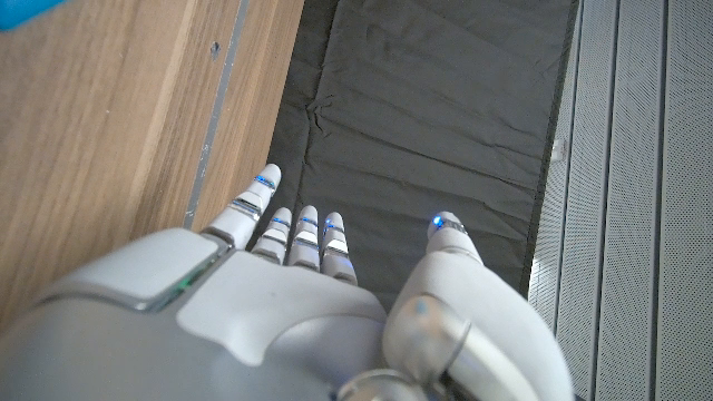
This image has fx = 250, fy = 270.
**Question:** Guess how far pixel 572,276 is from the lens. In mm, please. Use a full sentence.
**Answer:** The distance between the lens and pixel 572,276 is 1328mm.

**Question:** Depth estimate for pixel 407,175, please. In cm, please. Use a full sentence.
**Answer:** Relative to the camera, pixel 407,175 sits at a depth of 70.0cm.

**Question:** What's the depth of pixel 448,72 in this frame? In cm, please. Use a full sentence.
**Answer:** Looking through the camera, pixel 448,72 is about 74.8cm away.

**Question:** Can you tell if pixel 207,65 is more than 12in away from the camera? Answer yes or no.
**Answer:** No.

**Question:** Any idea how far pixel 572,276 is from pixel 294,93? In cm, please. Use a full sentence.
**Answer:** Going straight from pixel 572,276 to pixel 294,93 covers 162.6cm.

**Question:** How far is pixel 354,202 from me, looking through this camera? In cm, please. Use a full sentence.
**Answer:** Along the camera's viewing axis, pixel 354,202 is 65.3cm out.

